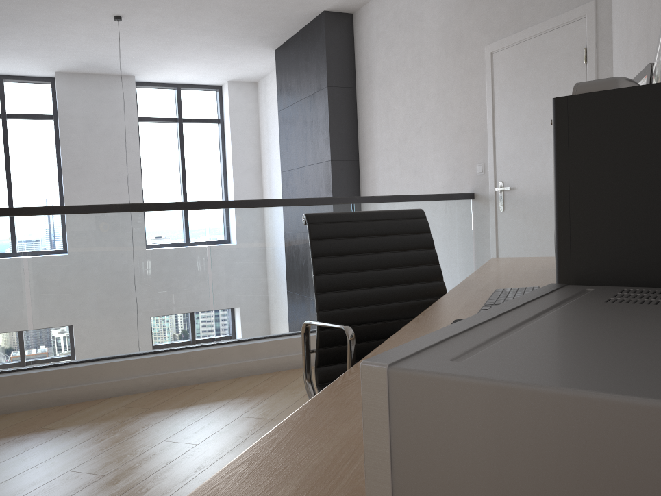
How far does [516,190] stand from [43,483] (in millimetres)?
3238

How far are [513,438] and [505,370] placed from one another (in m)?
0.03

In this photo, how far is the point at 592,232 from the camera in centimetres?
49

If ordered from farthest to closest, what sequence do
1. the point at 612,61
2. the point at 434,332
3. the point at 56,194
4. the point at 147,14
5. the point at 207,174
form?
1. the point at 207,174
2. the point at 56,194
3. the point at 147,14
4. the point at 612,61
5. the point at 434,332

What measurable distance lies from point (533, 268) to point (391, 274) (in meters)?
0.61

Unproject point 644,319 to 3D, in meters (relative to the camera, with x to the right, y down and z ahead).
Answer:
(0.17, 0.04, 0.33)

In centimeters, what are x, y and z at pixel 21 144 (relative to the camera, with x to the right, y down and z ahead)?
(-419, -141, 830)

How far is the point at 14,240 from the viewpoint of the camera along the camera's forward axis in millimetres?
3337

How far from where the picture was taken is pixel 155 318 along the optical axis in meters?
3.66

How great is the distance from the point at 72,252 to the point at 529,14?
3183mm

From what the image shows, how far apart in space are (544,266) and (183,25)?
5.22 metres

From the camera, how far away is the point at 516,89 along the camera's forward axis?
407 centimetres

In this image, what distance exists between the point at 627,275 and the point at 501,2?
4.16m

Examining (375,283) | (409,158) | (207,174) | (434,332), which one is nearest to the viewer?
(434,332)

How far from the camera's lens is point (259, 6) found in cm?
585

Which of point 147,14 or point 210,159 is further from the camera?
point 210,159

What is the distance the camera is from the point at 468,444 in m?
0.23

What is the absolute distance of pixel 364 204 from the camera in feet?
13.8

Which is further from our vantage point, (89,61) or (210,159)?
(210,159)

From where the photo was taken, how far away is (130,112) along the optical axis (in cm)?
841

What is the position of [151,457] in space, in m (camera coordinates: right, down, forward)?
(-0.75, 0.88, 2.56)

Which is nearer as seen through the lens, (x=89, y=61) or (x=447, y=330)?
(x=447, y=330)

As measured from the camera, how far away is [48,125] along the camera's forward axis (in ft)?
27.6
